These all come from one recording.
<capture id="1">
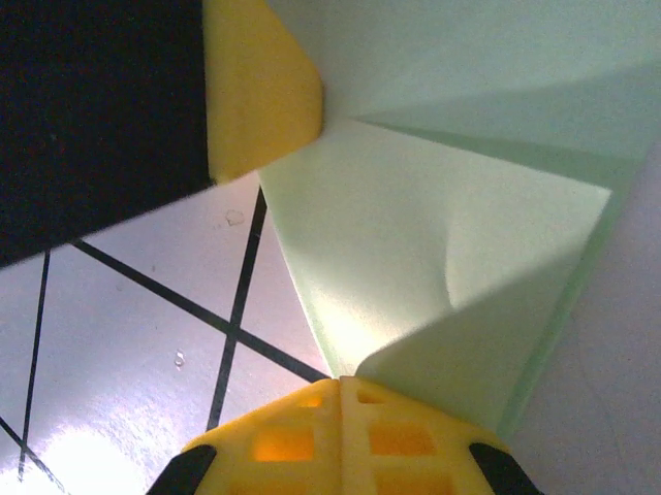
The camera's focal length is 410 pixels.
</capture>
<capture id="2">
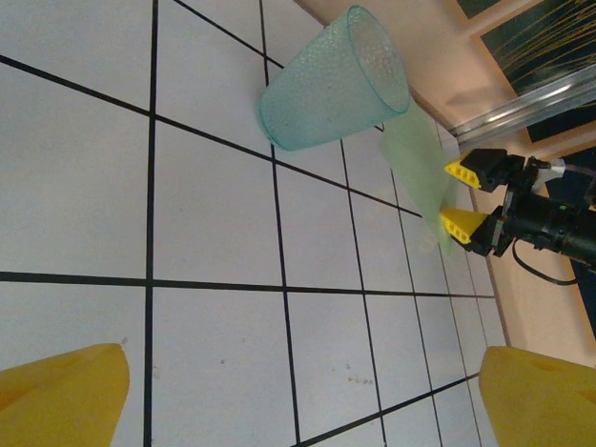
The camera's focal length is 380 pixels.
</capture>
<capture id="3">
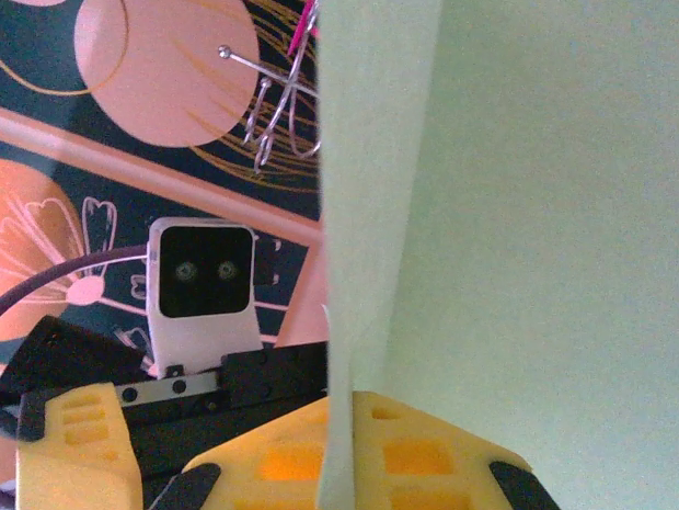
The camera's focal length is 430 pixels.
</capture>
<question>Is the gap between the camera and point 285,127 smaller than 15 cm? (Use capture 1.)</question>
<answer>Yep</answer>
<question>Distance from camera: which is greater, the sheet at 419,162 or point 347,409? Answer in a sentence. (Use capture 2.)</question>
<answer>Of the pair the sheet at 419,162 and point 347,409, the one farther out is the sheet at 419,162.</answer>
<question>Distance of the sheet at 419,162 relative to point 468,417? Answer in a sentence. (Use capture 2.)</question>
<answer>In the real scene, point 468,417 and the sheet at 419,162 are separated by 32.6 cm, point to point.</answer>
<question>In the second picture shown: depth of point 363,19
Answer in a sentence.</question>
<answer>The depth of point 363,19 is 24.8 cm.</answer>
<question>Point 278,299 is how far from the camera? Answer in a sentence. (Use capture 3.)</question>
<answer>Measured from the camera, point 278,299 is 70.2 cm away.</answer>
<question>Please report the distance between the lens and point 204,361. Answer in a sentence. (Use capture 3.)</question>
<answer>Point 204,361 is at a depth of 19.9 cm.</answer>
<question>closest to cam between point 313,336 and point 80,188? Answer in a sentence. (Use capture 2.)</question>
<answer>Looking at point 313,336 and point 80,188, what sits nearer the lens is point 80,188.</answer>
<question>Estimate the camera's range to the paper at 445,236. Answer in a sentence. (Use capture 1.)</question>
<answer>The range from the camera to the paper at 445,236 is 8.2 cm.</answer>
